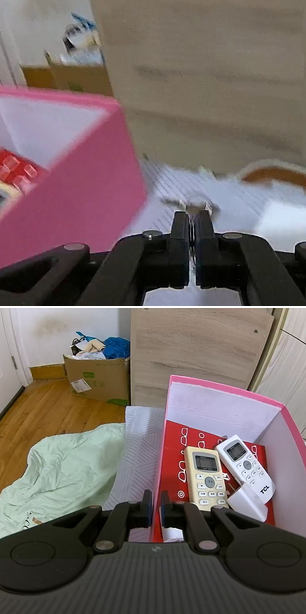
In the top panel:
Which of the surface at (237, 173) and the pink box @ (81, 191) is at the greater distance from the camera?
surface at (237, 173)

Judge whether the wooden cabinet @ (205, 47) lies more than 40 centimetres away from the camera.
Yes

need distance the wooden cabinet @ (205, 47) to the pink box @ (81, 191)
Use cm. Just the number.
43.5

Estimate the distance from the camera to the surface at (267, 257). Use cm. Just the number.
8.3

